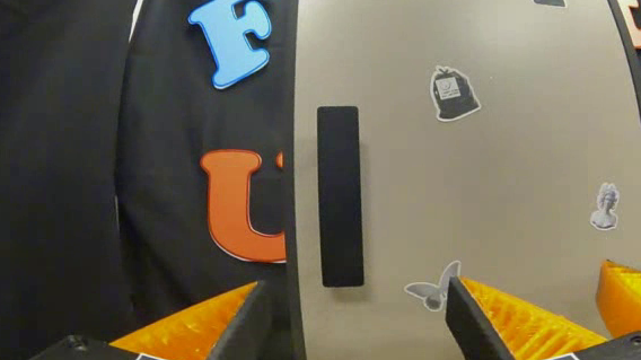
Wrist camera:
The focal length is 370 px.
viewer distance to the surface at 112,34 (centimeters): 80.4
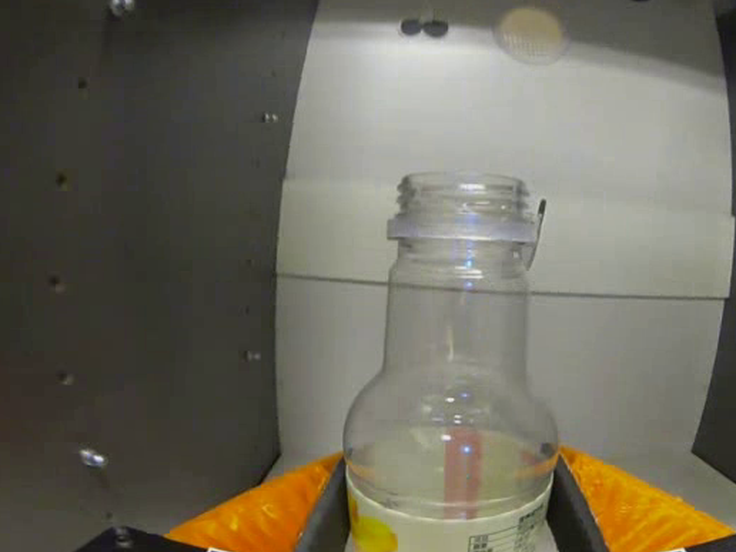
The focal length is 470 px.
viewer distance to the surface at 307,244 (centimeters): 28.8
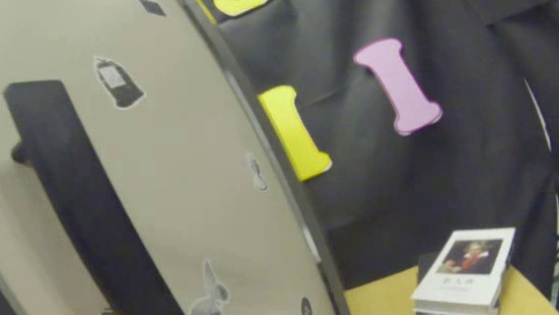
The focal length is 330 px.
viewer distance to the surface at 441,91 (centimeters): 74.5
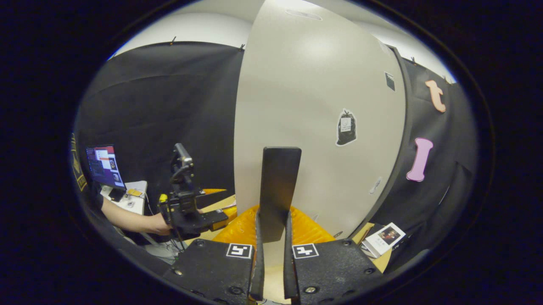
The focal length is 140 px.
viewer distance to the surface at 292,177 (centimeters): 11.6
